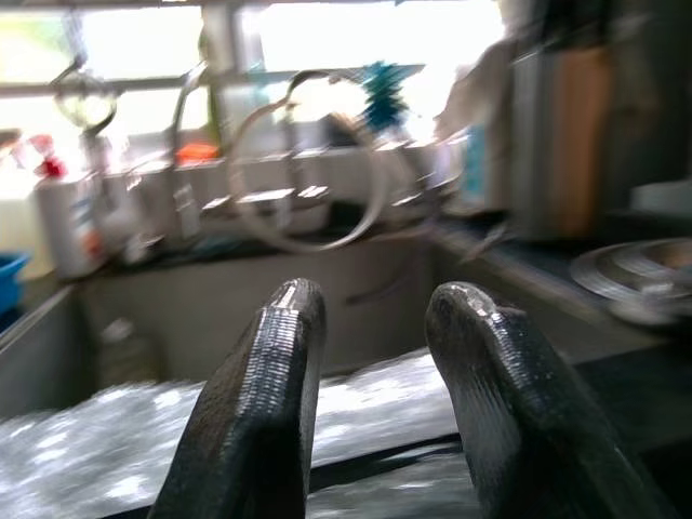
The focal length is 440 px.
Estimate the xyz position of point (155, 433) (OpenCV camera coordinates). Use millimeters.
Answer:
(-95, 86, 211)

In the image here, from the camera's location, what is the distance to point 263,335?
69 millimetres

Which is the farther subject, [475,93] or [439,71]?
[439,71]

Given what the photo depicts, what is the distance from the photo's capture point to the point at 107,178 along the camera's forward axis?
631mm

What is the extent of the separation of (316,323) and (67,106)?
68.9 centimetres

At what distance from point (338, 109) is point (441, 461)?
0.60m

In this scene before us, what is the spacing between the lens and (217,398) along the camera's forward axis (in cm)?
6.1

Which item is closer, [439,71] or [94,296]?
[94,296]

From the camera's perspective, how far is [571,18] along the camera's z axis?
1.779ft

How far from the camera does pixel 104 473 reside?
19.2 centimetres

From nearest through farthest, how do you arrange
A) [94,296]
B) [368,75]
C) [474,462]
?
[474,462], [368,75], [94,296]

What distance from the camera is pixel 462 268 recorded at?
0.61m

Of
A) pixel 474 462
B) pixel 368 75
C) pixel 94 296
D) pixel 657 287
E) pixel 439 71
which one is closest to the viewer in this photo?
pixel 474 462

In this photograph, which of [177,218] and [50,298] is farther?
[177,218]

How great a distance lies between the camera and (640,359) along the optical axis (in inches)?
11.73

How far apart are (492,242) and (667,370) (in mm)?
327

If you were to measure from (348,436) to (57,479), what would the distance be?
0.13 metres

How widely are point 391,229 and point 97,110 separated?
468mm

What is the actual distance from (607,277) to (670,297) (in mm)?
54

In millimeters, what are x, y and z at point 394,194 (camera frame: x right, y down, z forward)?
(74, -105, 730)

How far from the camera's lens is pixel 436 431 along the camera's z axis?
0.689 feet

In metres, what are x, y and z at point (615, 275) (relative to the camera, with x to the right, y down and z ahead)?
(0.233, 0.016, 0.378)

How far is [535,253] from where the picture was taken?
537 millimetres
